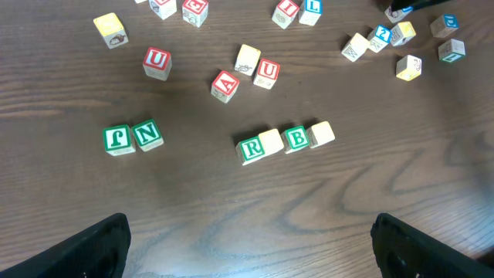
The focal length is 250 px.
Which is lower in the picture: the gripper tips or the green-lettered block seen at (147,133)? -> The gripper tips.
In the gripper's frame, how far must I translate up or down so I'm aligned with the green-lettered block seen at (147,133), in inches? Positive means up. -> -2.4
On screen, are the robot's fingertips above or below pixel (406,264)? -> Above.
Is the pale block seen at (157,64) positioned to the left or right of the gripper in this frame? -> left
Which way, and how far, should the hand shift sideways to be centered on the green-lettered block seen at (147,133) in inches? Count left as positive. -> 5.0
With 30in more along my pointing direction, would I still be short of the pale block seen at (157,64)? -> No.
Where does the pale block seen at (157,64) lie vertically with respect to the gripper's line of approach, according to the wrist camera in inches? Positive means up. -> 0.5
